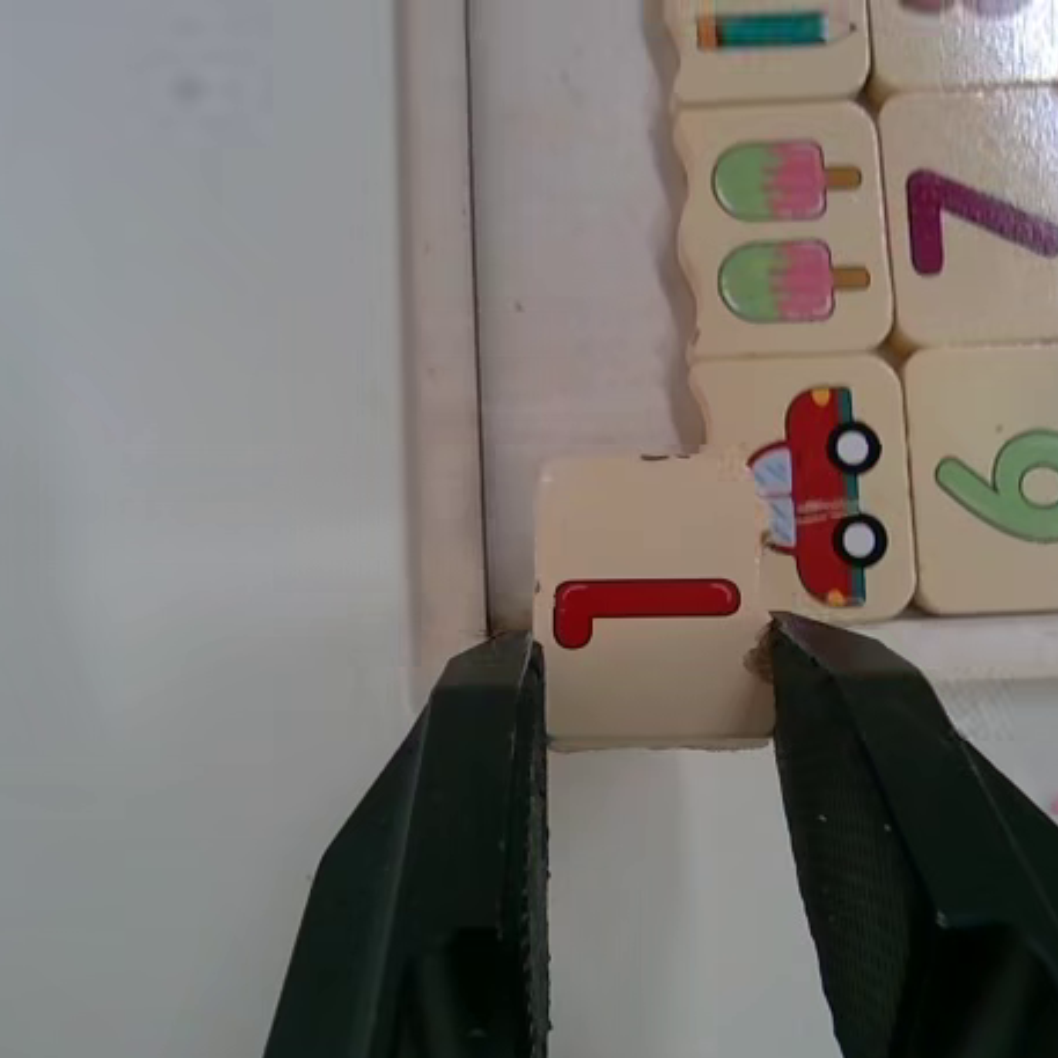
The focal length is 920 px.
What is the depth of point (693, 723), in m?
0.095
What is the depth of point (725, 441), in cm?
11.9
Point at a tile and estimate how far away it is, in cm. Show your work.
Position in the image: (1019, 526)
Opposite edges: (1008, 347), (1025, 611)
Size in the image = √((1025 - 1008)² + (611 - 347)²) = 265 px
True size ≈ 3.5 cm
Depth = focal length · true size / size in the image = 920 · 3.5 / 265 = 12.2 cm
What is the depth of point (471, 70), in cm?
12.9
